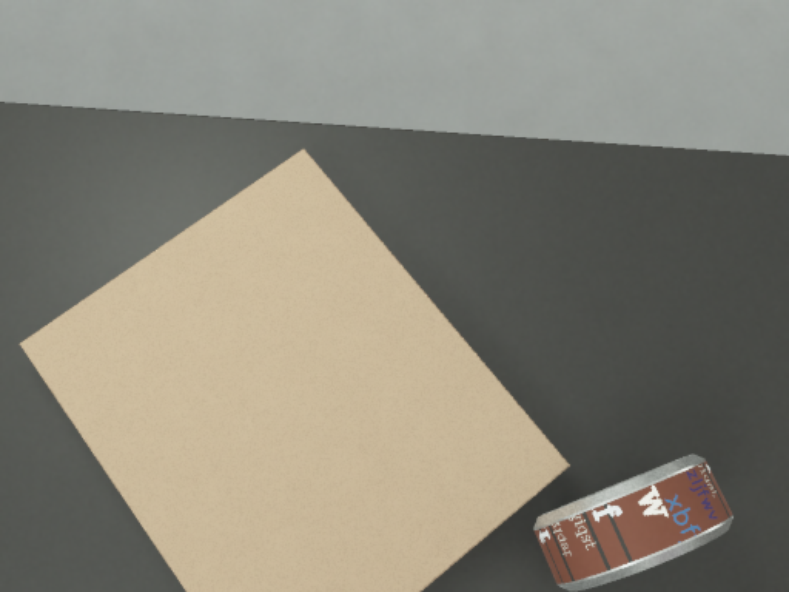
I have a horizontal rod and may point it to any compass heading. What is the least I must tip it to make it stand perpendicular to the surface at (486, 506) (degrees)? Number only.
90
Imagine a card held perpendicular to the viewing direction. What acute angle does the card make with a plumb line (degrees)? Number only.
72
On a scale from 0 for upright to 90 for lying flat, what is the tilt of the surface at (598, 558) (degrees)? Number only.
48
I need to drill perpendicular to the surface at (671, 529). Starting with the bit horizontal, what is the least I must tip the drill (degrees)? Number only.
87
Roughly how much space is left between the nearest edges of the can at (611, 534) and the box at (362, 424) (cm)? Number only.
0.9
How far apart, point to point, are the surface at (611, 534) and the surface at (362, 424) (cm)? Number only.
13.3
